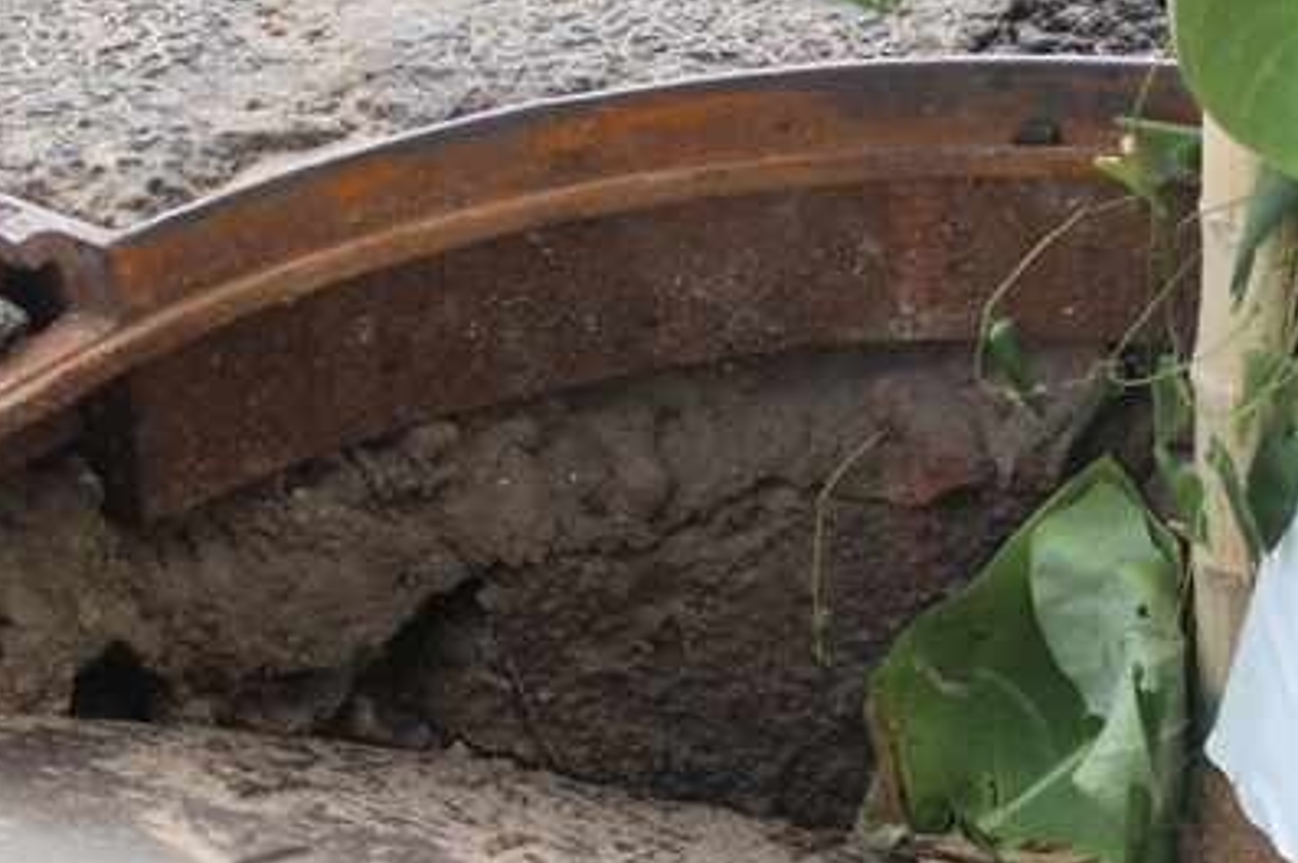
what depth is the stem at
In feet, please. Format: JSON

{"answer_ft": 4.0}

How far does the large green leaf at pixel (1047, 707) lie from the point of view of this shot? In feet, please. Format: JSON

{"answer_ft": 4.5}

